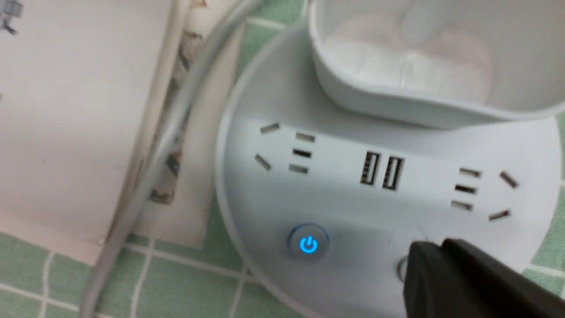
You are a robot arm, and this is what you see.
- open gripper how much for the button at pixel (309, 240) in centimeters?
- 1.6 centimeters
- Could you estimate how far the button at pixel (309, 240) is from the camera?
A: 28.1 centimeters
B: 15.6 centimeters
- B
